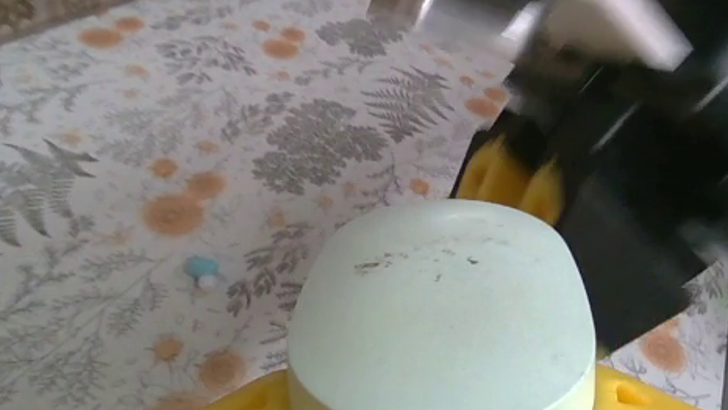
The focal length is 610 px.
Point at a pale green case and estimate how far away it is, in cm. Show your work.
Pixel: (446, 354)
Endpoints: (289, 377), (594, 377)
Span in pixels = 594 - 289 = 305 px
Real span ~ 3.5 cm
Distance = focal length * real span / span in pixels = 610 * 3.5 / 305 = 7.0 cm
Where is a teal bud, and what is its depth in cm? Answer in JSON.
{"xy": [205, 269], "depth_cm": 42.8}
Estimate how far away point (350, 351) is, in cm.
7.0
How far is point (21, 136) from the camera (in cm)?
48.9
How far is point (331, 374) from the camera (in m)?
0.067
